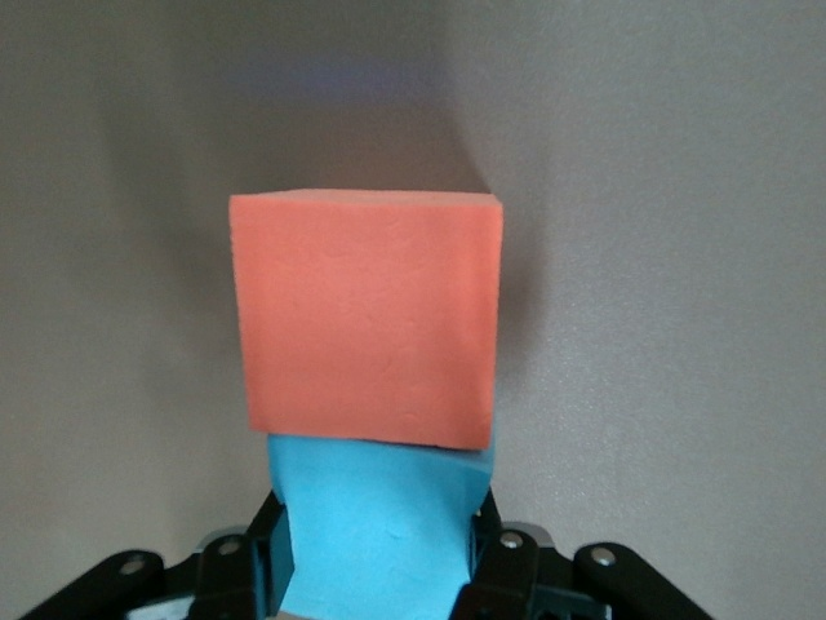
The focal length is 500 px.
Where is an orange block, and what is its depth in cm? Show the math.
Pixel: (368, 289)
Edges: (239, 314), (496, 322)
Apparent size = √((496 - 239)² + (322 - 314)²) = 257 px
Physical size ≈ 6.0 cm
Depth = focal length · physical size / apparent size = 500 · 6.0 / 257 = 11.7 cm
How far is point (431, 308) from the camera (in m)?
0.114
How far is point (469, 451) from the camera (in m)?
0.126
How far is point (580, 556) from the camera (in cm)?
10.8
